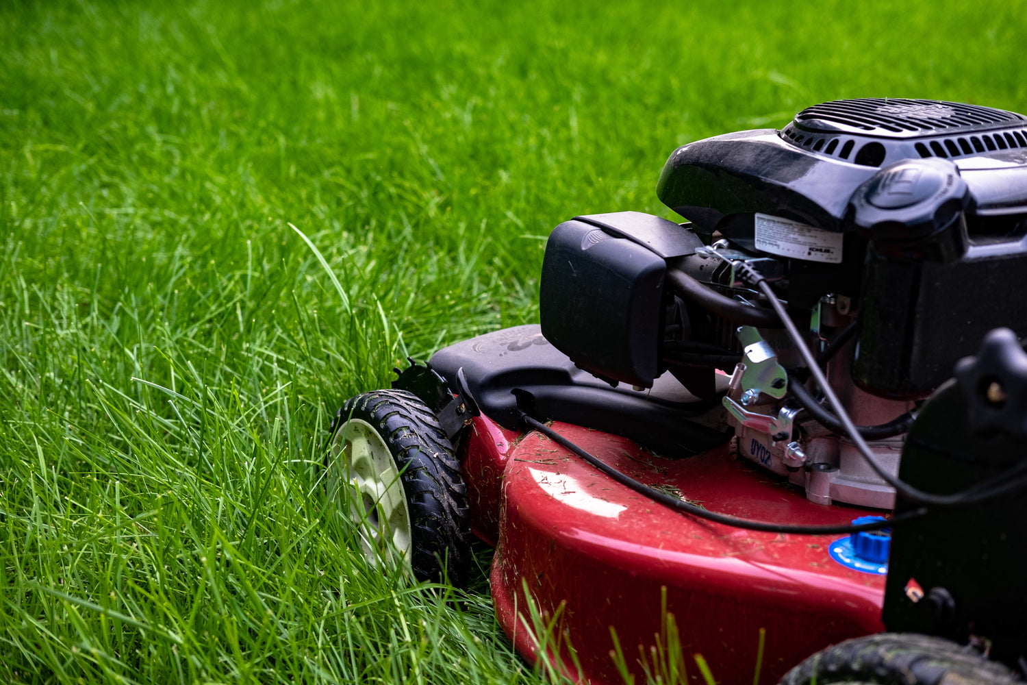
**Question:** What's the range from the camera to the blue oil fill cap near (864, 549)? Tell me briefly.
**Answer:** Approximately 1.08 metres.

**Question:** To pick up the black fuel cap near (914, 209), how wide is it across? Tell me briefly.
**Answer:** Somewhere near 0.08 metres.

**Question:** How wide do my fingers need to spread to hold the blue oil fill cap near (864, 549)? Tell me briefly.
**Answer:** It measures about 0.04 metres.

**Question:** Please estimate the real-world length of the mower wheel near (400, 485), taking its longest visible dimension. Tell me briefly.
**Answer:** Approximately 0.19 metres.

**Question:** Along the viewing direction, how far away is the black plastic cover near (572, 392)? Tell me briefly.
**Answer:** I'd say 1.37 metres.

